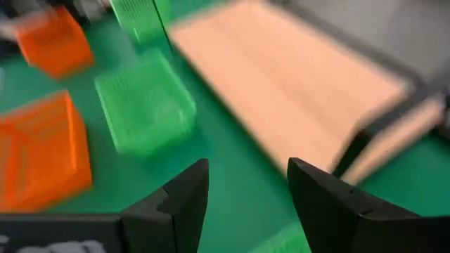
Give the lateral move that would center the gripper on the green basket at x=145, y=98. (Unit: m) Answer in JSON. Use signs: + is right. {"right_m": -0.146}
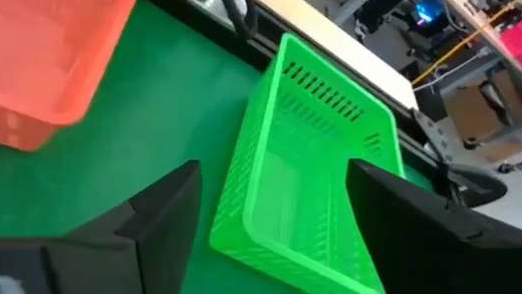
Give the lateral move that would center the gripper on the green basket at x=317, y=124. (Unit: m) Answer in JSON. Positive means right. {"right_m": 0.051}
